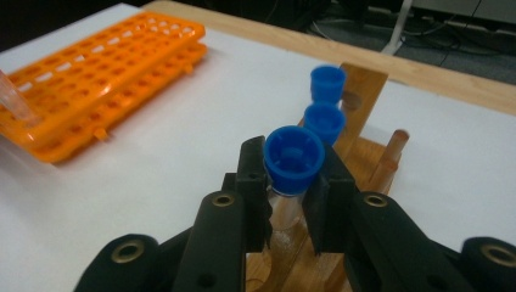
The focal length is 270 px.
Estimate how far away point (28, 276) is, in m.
0.191
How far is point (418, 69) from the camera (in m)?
0.373
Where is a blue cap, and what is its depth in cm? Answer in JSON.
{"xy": [292, 149], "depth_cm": 8.9}
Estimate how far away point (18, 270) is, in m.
0.194
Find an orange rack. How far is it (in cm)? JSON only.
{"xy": [90, 83], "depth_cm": 27.0}
